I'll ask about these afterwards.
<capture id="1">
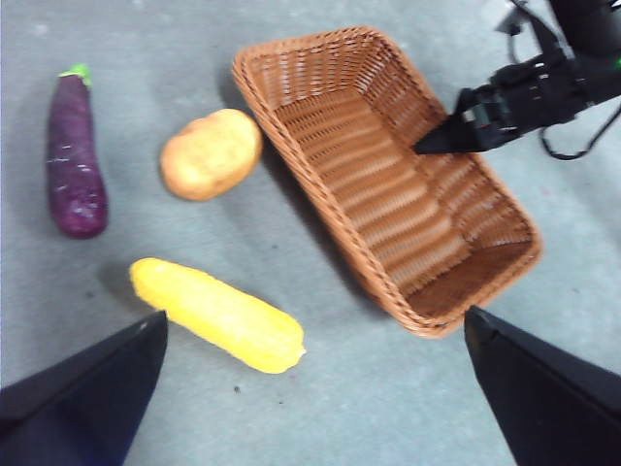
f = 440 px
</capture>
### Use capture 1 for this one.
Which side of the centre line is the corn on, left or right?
left

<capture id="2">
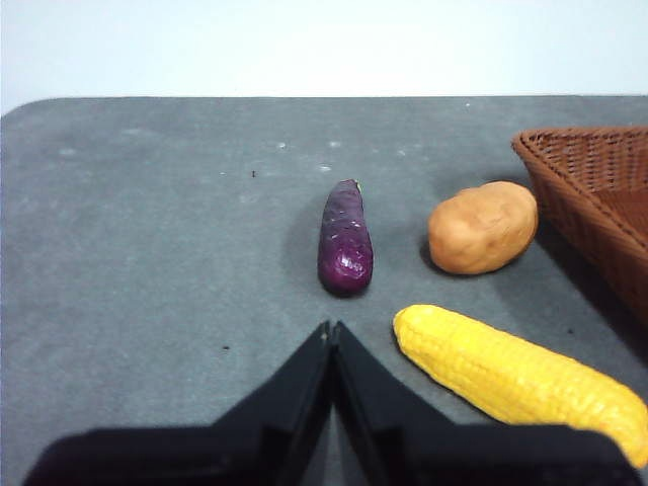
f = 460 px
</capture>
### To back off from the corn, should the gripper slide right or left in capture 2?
left

